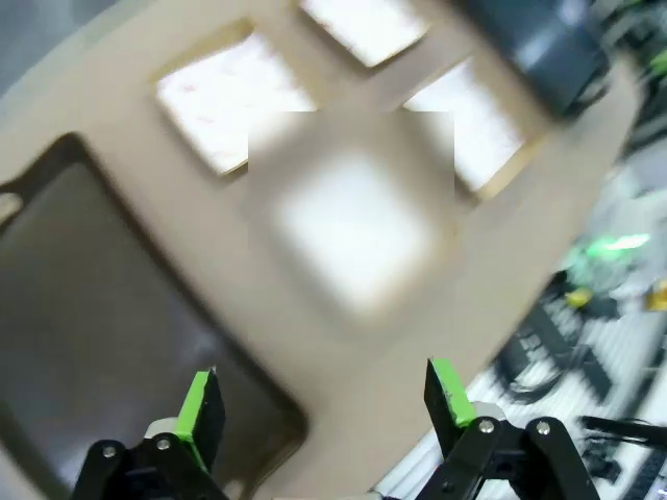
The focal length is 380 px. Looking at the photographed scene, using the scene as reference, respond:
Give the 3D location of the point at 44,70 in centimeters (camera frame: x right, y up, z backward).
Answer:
(-36.1, 23.2, -33.1)

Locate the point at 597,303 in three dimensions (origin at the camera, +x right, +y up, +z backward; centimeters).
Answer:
(50.4, -9.2, -59.1)

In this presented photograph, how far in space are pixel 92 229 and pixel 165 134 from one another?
0.123m

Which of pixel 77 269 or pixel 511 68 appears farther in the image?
pixel 511 68

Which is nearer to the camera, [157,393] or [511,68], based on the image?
[157,393]

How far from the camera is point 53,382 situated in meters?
0.288

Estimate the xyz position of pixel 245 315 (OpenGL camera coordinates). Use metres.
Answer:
(-0.083, -0.057, -0.348)

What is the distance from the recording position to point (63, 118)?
0.331 m

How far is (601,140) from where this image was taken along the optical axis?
1.616 feet

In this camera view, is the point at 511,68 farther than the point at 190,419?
Yes

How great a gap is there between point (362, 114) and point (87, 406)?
0.423m

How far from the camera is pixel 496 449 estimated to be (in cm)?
9.0

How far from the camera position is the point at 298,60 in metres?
0.393

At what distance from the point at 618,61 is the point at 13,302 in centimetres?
107.0

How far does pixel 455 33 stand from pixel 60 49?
532 mm

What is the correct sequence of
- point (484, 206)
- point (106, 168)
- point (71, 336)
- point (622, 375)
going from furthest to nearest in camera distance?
point (622, 375)
point (484, 206)
point (106, 168)
point (71, 336)

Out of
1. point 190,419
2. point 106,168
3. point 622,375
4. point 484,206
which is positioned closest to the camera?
point 190,419

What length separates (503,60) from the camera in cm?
45.9

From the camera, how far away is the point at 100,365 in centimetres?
30.5

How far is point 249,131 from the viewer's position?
0.371 metres

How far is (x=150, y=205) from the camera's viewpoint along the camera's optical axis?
0.342 metres

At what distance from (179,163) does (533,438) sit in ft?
1.209

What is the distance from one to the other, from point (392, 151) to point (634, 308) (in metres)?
0.721
